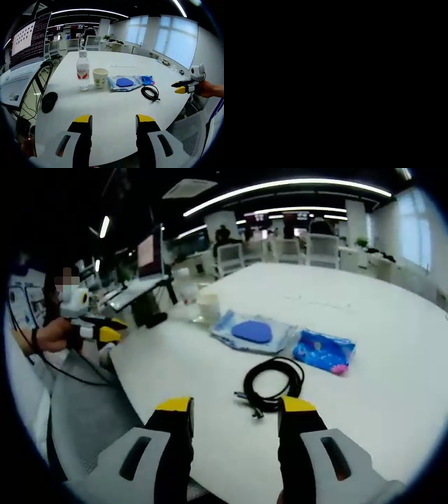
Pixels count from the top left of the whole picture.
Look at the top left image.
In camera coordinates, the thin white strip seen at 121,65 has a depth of 67.1 centimeters.
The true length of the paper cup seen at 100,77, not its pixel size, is 10.0 centimeters.
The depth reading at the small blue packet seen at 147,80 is 49.5 centimeters.
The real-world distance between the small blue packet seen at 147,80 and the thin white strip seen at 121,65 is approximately 28.9 centimeters.
